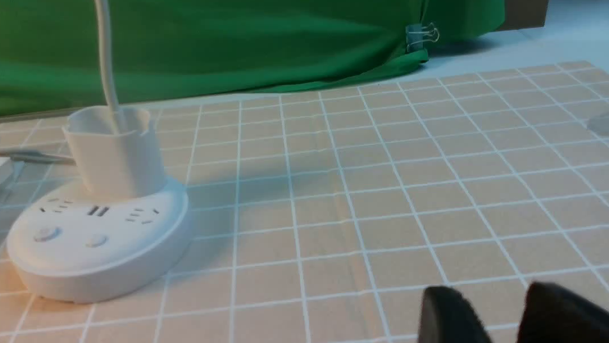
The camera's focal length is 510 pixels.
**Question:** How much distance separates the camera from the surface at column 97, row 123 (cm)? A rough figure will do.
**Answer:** Approximately 41 centimetres.

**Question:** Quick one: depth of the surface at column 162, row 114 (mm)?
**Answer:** The depth is 597 millimetres.

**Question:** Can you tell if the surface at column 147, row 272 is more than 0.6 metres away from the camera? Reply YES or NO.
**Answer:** NO

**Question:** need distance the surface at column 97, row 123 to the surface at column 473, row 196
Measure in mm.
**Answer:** 308 millimetres or so.

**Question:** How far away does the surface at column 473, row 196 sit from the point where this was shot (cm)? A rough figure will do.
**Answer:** 42 centimetres or so.

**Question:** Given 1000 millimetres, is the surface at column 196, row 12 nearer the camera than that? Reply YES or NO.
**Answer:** YES

